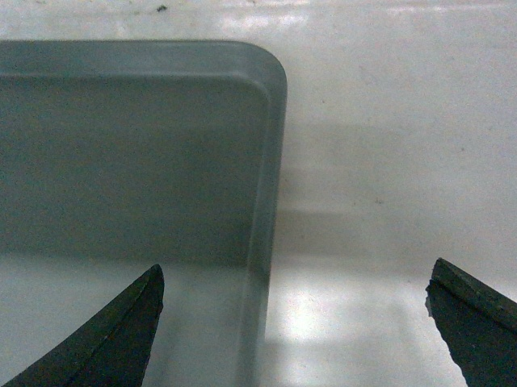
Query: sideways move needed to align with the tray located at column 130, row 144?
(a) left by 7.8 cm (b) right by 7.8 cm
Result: a
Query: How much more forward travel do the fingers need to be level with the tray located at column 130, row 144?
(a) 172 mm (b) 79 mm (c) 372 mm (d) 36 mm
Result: b
